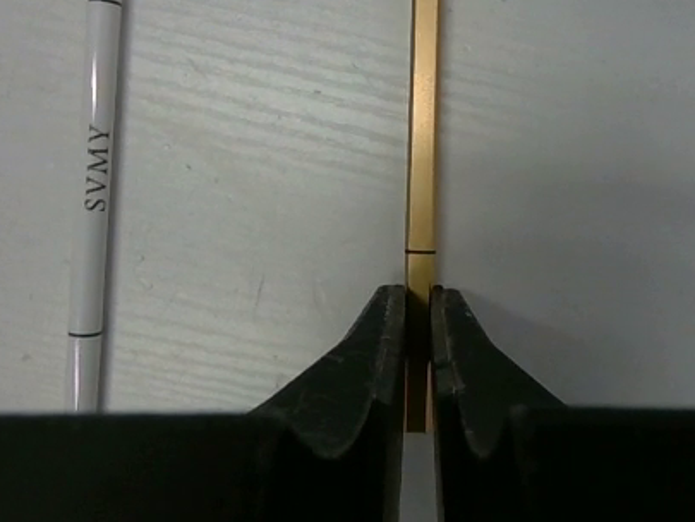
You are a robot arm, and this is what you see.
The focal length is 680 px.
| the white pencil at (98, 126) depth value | 156 mm. |
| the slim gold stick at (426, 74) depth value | 144 mm. |
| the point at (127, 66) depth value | 153 mm. |
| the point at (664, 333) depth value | 144 mm. |
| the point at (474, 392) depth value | 88 mm. |
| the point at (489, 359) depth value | 99 mm. |
